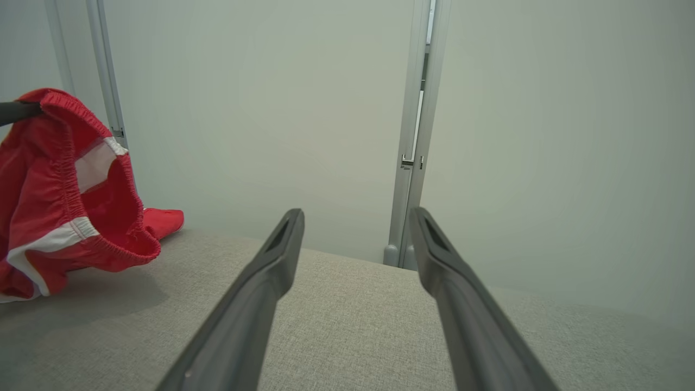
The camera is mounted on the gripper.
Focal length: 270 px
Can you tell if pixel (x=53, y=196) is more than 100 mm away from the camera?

Yes

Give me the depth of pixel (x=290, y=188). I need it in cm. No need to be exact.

Roughly 75 cm

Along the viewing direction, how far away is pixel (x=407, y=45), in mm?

Roughly 570 mm

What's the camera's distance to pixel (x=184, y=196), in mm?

Roughly 850 mm

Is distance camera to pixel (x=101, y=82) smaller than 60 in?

Yes

